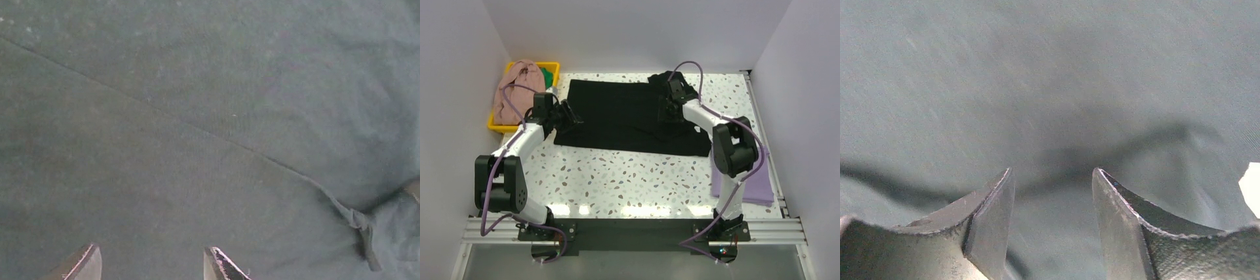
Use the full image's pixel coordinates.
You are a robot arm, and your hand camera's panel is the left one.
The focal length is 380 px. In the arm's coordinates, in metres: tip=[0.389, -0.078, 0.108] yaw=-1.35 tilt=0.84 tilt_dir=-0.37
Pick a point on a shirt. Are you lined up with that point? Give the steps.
Shirt: at (146, 128)
Where the gripper would land if lowered vertically: (71, 205)
Offset right in the picture ≈ 0.051 m
Offset up in the picture ≈ 0.046 m
Picture right, in the arm's axes = (cos(yaw), sin(yaw)) = (cos(-1.35), sin(-1.35)) = (0.219, -0.976)
Picture up, in the arm's axes = (-sin(yaw), cos(yaw)) = (0.976, 0.219)
Move = offset right * picture right + offset up * picture up = 0.051 * (0.219, -0.976) + 0.046 * (0.976, 0.219) = (0.056, -0.040) m
Goal = tip + move = (0.389, -0.078) + (0.056, -0.040) = (0.445, -0.118) m
Length of the move = sqrt(0.056^2 + (-0.040)^2) = 0.069 m
Lined up (within 0.02 m)? 0.069 >= 0.02, so no
